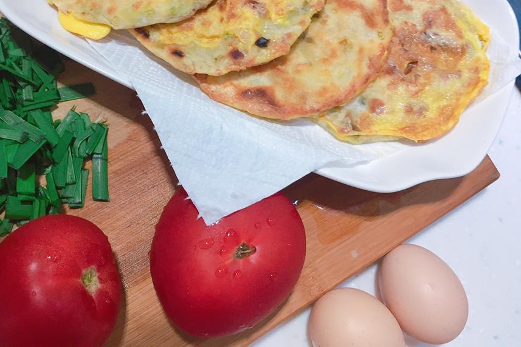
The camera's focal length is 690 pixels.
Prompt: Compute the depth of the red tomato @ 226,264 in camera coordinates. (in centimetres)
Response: ~33.5 centimetres

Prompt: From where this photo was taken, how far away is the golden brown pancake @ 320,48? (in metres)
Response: ~0.364 metres

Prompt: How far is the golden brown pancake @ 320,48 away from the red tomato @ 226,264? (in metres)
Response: ~0.121 metres

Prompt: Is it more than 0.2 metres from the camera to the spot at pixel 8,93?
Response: yes

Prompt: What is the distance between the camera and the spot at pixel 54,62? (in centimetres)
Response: ~39.1 centimetres

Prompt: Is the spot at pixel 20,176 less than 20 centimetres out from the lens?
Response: no

